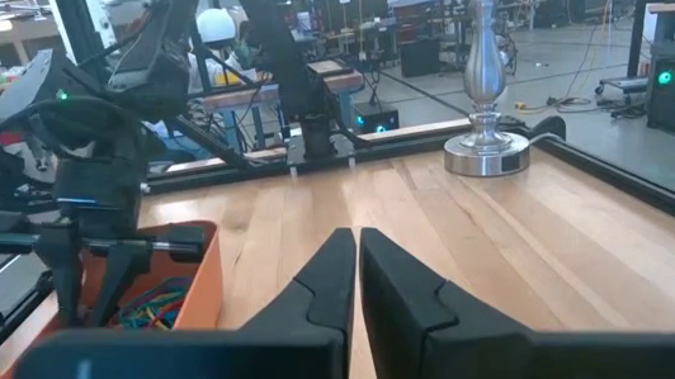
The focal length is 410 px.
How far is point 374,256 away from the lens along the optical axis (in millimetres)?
93

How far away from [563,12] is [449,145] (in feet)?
14.31

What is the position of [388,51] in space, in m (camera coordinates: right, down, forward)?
(0.487, -1.327, 3.968)

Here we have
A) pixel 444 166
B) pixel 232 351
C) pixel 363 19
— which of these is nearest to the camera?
pixel 232 351

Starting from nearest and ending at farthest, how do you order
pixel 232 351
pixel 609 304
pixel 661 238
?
1. pixel 232 351
2. pixel 609 304
3. pixel 661 238

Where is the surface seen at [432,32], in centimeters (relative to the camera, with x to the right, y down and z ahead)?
(91.7, -153.7, 405.5)

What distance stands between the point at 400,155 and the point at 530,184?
0.825ft

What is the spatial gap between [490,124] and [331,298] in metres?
0.64

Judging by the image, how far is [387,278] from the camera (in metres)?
0.08

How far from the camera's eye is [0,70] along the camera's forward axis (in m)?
3.67

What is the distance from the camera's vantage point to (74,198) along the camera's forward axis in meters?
0.32

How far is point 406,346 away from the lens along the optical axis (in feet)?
0.24

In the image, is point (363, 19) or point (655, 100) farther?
point (363, 19)

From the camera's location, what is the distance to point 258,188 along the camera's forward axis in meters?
0.73

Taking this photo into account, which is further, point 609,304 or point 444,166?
point 444,166

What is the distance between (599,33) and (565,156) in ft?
13.94

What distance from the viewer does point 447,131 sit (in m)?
0.80

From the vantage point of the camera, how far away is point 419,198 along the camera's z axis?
0.60 metres

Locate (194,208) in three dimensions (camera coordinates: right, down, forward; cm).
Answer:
(-23.9, 3.2, 67.4)

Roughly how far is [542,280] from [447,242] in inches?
4.36

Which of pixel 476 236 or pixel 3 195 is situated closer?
pixel 476 236

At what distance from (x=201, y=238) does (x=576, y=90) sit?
383.4 centimetres

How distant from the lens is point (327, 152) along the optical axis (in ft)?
2.51
